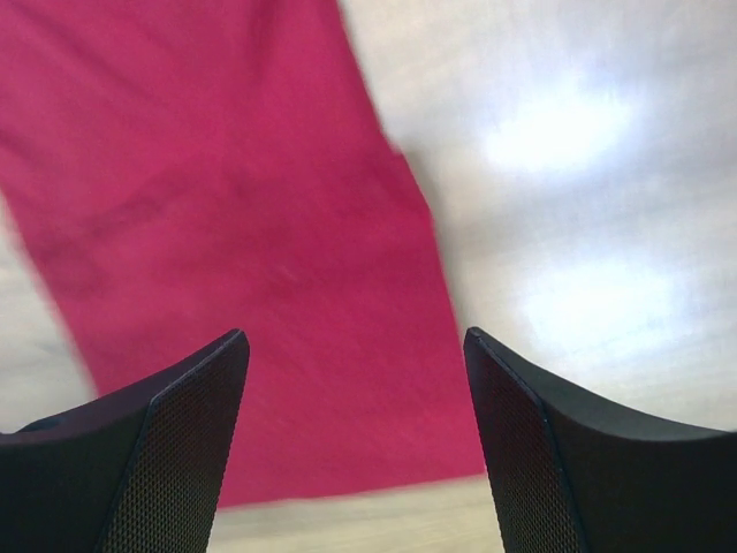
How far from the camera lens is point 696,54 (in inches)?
8.32

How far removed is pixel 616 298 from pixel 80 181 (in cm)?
33.0

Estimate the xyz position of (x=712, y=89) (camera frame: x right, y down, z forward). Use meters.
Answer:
(0.163, -0.091, 0.213)

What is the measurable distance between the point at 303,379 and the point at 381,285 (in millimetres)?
80

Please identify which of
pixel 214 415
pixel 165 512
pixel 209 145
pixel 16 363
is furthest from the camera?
pixel 16 363

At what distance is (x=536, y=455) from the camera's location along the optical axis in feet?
0.282

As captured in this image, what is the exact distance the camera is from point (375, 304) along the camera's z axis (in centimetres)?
26.3

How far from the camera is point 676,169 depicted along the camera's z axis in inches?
8.80

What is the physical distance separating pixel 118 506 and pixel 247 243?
0.681 feet

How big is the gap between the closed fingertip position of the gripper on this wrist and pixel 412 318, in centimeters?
11.6

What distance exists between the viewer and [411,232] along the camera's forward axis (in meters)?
0.251

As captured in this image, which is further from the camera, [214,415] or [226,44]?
[226,44]

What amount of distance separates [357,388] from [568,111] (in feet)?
0.637

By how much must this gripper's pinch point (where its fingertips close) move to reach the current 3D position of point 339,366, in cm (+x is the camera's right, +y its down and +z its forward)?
(-1.4, 3.4, 12.8)

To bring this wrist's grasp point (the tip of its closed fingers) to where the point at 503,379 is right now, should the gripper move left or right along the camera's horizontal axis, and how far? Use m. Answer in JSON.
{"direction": "right", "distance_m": 0.037}

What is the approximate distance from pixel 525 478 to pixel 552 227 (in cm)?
17.6

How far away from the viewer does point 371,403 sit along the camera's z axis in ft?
0.922

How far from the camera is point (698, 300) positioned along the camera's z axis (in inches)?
9.27

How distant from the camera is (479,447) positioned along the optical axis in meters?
0.278

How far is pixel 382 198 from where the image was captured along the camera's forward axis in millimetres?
250

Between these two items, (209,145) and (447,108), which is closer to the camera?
(447,108)

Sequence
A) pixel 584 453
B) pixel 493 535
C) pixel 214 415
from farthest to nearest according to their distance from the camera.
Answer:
pixel 493 535, pixel 214 415, pixel 584 453

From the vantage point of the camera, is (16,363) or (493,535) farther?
(16,363)

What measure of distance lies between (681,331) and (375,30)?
228 mm

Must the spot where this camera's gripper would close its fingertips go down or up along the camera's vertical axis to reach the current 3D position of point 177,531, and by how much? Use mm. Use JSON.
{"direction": "down", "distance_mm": 35}

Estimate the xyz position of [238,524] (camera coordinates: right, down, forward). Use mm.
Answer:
(-97, 180, 327)

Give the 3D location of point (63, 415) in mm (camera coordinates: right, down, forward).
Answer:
(-57, 25, 83)
